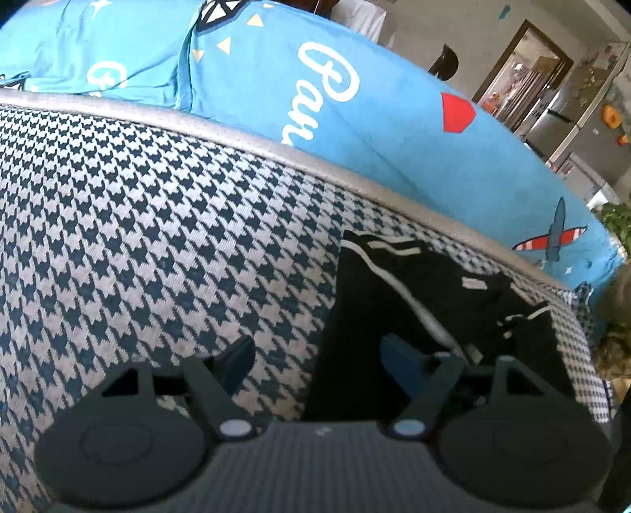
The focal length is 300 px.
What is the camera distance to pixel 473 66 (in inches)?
103.36

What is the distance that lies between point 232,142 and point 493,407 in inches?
12.85

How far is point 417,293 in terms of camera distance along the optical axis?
26.2cm

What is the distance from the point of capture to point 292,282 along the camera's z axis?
226 millimetres

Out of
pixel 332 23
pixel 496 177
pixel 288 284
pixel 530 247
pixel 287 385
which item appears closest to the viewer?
pixel 287 385

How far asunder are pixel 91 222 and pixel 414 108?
0.365m

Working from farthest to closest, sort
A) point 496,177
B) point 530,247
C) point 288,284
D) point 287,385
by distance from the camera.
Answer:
1. point 530,247
2. point 496,177
3. point 288,284
4. point 287,385

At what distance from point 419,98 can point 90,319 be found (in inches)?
15.78

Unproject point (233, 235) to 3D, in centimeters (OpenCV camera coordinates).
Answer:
(-7.1, -3.0, 22.8)

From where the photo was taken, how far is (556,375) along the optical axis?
28.4 centimetres

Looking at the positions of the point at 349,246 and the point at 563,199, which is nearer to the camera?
the point at 349,246

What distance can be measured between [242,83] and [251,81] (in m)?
0.010

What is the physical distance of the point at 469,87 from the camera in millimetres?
2826

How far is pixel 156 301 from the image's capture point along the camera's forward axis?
17.4 centimetres

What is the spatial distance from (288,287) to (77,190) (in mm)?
211

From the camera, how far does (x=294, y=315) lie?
21.2cm

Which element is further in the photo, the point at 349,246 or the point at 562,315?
the point at 562,315

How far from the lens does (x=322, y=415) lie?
0.168 meters

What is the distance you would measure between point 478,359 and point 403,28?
387.1cm

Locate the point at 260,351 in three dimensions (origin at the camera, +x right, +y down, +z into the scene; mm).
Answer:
(-41, 53, 187)

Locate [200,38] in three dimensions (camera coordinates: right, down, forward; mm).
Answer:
(-141, -269, 236)

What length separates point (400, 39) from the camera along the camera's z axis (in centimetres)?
261.0

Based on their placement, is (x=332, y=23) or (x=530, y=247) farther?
(x=530, y=247)
